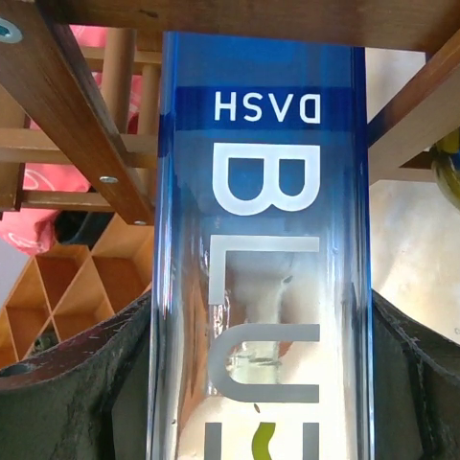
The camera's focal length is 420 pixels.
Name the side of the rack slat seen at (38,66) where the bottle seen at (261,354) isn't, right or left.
Left.
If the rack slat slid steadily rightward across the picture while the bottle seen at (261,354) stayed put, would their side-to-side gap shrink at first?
Yes.
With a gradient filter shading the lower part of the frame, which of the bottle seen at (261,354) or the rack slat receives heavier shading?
The bottle.
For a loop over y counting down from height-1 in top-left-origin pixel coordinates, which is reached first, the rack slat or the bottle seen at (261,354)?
The bottle.
